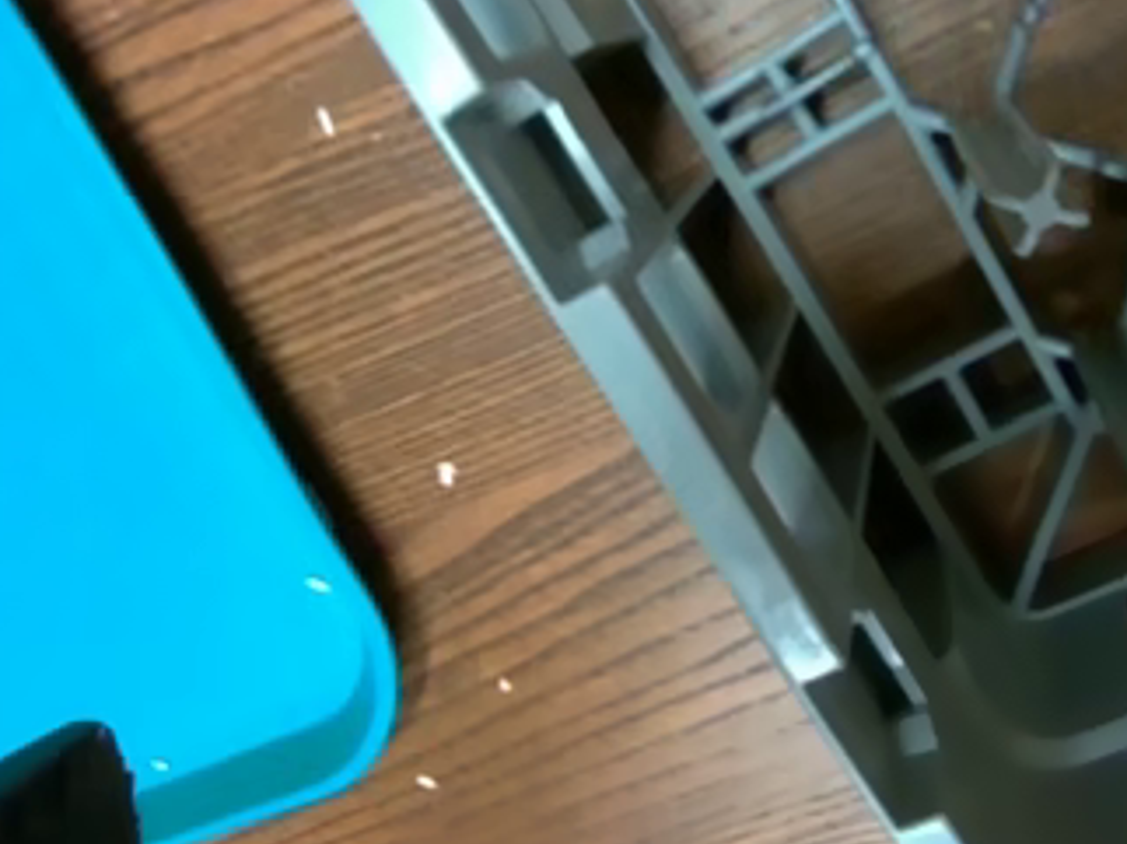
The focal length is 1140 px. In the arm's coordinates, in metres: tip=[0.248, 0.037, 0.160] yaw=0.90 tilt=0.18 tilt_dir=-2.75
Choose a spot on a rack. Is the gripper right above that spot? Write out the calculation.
Rack: at (712, 344)
Where the gripper would land: (743, 459)
Offset right in the picture ≈ -0.007 m
Offset up in the picture ≈ 0.009 m
Picture right, in the arm's axes = (cos(yaw), sin(yaw)) = (cos(0.90), sin(0.90)) = (0.622, 0.783)
Picture up, in the arm's axes = (-sin(yaw), cos(yaw)) = (-0.783, 0.622)
Move = offset right × picture right + offset up × picture up = -0.007 × (0.622, 0.783) + 0.009 × (-0.783, 0.622) = (-0.011, 0.000) m
Target = tip + move = (0.248, 0.037) + (-0.011, 0.000) = (0.237, 0.037) m
Length of the move = √((-0.011)² + 0.000²) = 0.011 m
Lined up (within 0.02 m)? 0.011 < 0.02, so yes
